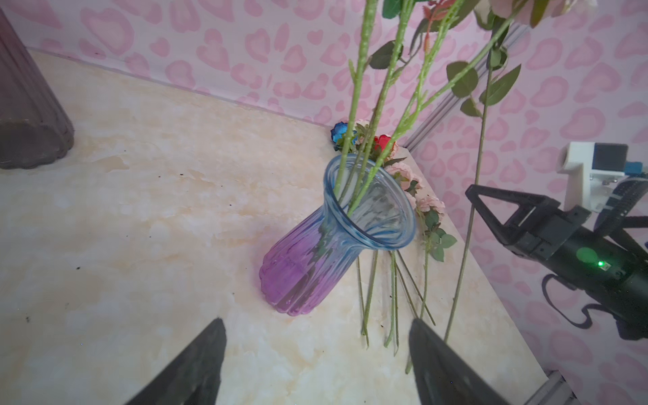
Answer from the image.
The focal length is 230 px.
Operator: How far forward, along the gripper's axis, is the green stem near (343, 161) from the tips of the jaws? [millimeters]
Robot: 141
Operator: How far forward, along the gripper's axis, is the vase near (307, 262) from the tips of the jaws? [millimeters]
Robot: 142
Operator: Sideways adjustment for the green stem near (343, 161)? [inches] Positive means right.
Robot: +1.1
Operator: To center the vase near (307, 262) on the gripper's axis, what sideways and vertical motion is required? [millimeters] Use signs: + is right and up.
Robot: -7, -86
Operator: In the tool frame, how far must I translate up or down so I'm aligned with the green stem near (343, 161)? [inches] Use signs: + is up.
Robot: +1.0
